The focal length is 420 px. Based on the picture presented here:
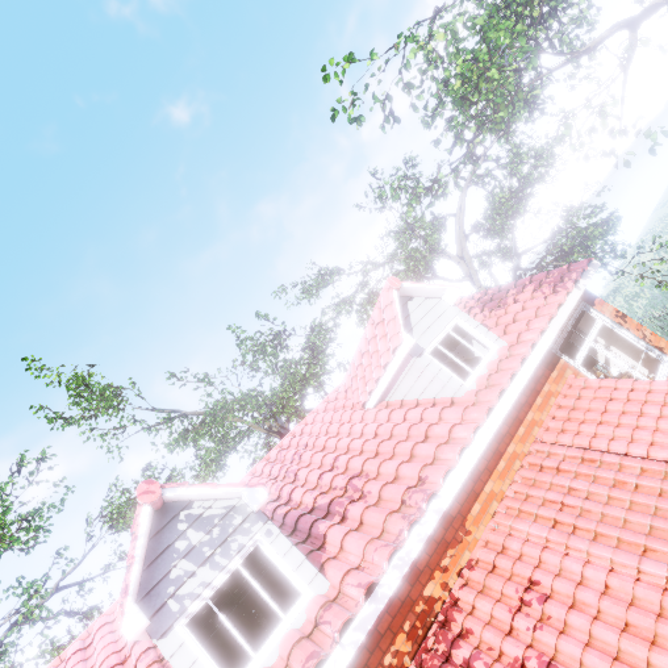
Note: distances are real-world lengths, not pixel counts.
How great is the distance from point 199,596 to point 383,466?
3.53m

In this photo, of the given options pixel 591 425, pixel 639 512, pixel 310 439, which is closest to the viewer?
pixel 639 512

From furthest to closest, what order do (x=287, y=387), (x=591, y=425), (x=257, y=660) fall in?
(x=287, y=387) > (x=591, y=425) > (x=257, y=660)

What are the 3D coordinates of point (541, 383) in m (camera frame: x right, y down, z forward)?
(4.32, 1.02, 8.81)

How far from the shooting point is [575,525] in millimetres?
6267

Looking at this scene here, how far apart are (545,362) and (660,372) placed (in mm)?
2988

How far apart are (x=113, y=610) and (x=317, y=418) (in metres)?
6.15

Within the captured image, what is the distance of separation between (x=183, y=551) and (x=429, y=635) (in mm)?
3545

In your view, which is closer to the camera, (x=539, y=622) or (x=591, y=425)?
(x=539, y=622)

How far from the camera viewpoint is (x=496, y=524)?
6908 mm

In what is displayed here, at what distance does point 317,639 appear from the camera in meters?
5.34

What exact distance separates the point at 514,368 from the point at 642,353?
5.14 m

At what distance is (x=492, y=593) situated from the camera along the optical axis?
603cm

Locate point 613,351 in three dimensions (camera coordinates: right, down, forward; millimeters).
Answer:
(7454, 469, 11254)

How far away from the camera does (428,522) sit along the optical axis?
615cm

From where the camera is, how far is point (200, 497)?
6.20m

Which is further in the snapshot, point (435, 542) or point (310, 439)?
point (310, 439)

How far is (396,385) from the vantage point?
948 centimetres

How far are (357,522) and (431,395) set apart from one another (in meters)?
3.12

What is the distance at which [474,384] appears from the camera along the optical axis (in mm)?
8433

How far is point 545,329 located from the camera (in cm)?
880

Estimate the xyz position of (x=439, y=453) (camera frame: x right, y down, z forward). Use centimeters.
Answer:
(177, 198, 709)

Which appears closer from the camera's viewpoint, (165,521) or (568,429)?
(165,521)
